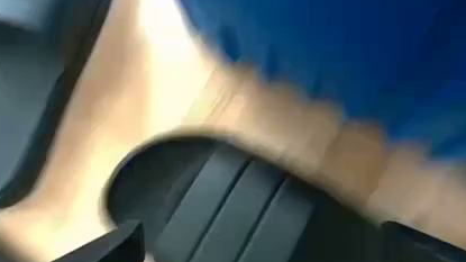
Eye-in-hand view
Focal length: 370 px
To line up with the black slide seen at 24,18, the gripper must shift left.
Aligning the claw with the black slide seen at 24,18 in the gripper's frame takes 0.149 m left and 0.072 m up.
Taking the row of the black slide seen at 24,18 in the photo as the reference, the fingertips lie below it.
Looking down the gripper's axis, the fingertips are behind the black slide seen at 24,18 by 0.158 m.
